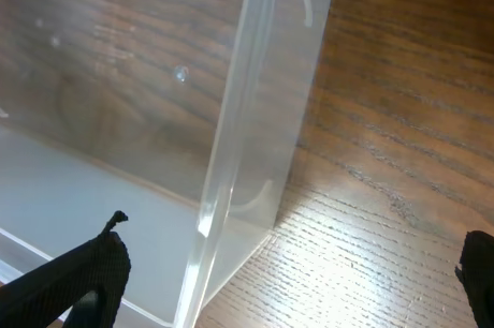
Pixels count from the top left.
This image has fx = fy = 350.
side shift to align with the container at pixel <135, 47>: left: 4.2 inches
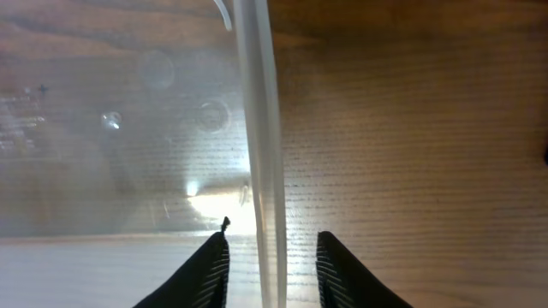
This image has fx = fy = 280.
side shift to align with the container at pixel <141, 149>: left: 3.1 inches
